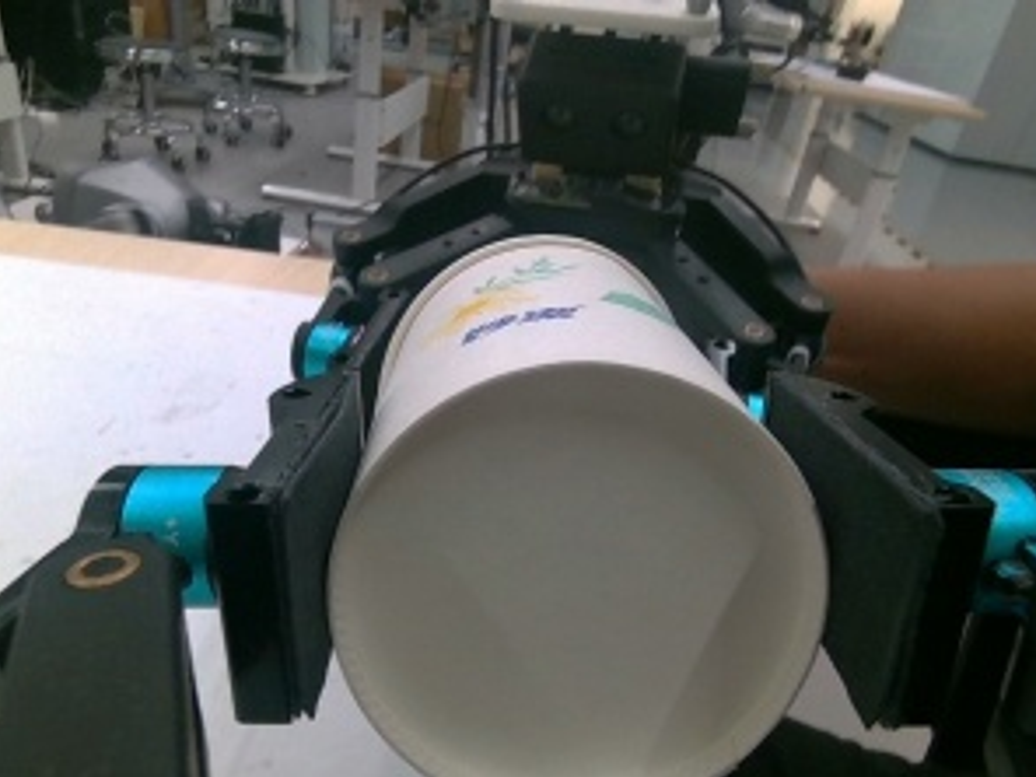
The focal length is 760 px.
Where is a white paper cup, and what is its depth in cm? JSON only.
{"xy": [579, 586], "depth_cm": 8.3}
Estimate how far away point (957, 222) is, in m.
3.57
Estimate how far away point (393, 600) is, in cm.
8.3
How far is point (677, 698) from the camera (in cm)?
8.6
